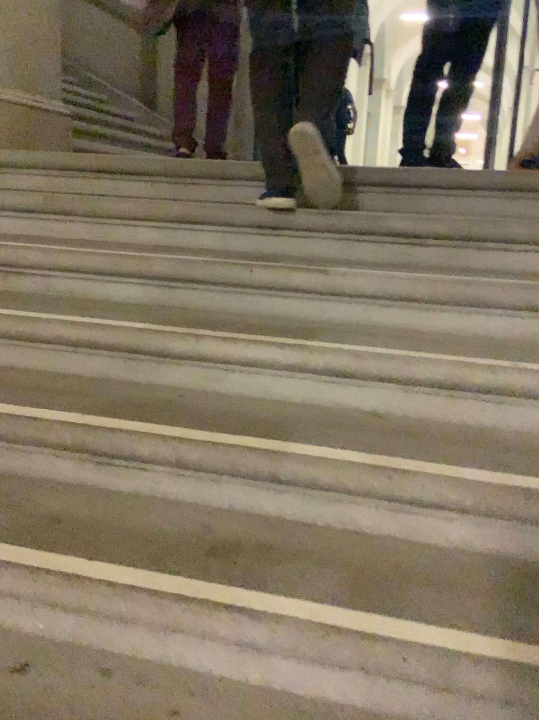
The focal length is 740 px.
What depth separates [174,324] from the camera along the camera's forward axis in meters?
1.96

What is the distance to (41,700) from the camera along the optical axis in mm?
1209

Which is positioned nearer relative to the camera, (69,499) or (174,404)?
(69,499)

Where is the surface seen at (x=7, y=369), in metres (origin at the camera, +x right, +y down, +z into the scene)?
(-0.68, 0.03, 1.90)

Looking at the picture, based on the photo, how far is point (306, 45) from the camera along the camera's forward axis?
2.23 m

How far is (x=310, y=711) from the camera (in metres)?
1.22

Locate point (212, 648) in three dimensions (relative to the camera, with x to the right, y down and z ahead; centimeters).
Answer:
(-10, 50, 131)

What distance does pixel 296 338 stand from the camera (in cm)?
189

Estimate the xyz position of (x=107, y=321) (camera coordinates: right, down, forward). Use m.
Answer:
(-0.44, -0.11, 2.01)

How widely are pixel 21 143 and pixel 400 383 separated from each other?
7.97 feet

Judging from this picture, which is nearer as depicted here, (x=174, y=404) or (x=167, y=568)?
(x=167, y=568)

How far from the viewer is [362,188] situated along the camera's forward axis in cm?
248

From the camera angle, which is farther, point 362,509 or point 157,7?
point 157,7

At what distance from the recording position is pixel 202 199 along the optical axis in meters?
2.63

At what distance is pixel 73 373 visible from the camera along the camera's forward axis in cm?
188

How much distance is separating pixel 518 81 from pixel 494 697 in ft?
9.14

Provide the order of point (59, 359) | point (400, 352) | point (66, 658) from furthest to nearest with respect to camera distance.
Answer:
point (59, 359) → point (400, 352) → point (66, 658)

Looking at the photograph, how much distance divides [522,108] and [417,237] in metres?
1.37

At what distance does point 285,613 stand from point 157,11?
3450 mm

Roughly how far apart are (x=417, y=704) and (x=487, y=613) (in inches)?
7.2

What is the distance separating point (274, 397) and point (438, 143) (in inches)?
87.6

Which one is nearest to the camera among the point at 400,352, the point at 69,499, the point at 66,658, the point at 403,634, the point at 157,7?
the point at 403,634

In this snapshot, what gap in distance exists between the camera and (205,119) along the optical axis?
3.97 metres
